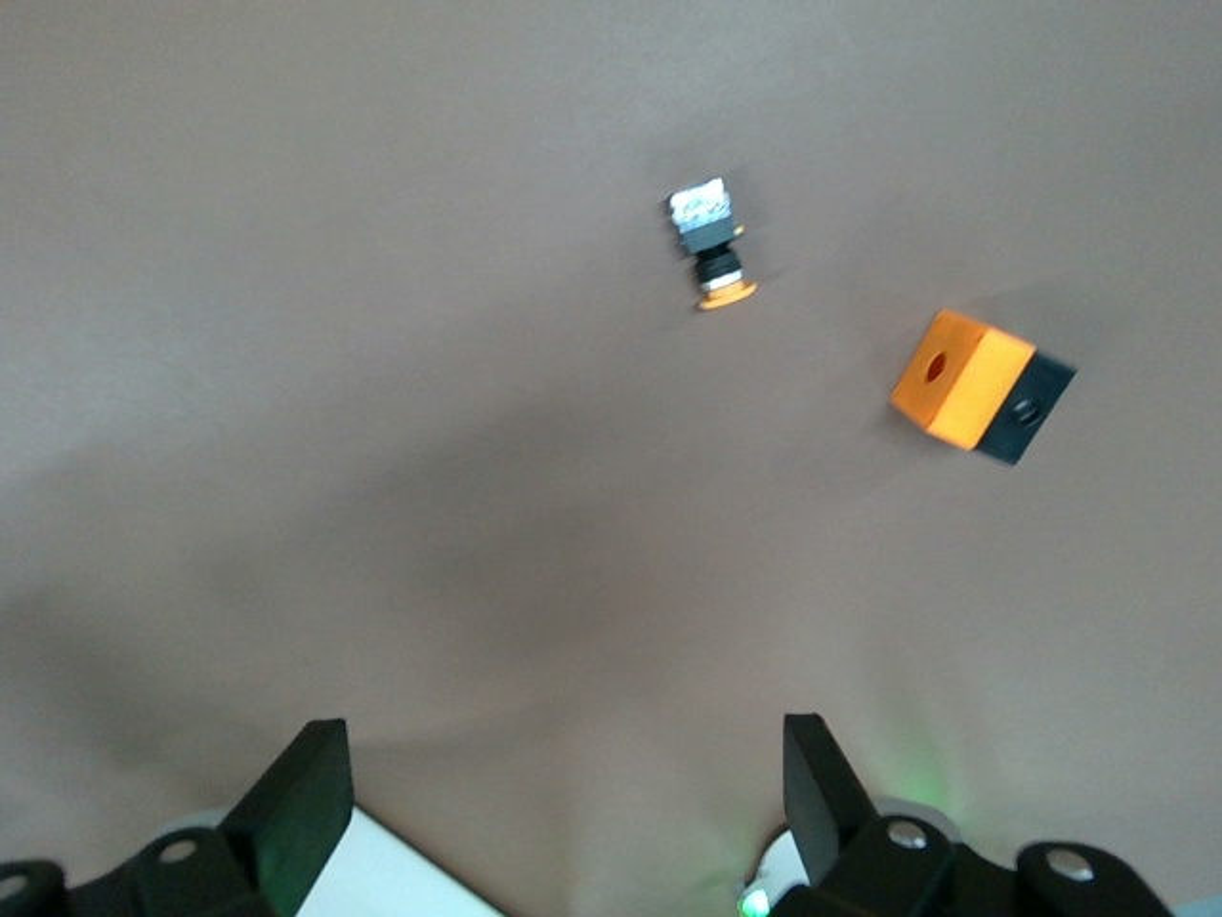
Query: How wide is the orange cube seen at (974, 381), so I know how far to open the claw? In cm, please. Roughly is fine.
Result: approximately 9cm
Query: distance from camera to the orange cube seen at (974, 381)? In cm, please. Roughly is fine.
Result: approximately 45cm
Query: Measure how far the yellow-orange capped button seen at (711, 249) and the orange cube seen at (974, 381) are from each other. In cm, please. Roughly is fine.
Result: approximately 18cm
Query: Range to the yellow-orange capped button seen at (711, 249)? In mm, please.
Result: approximately 473mm
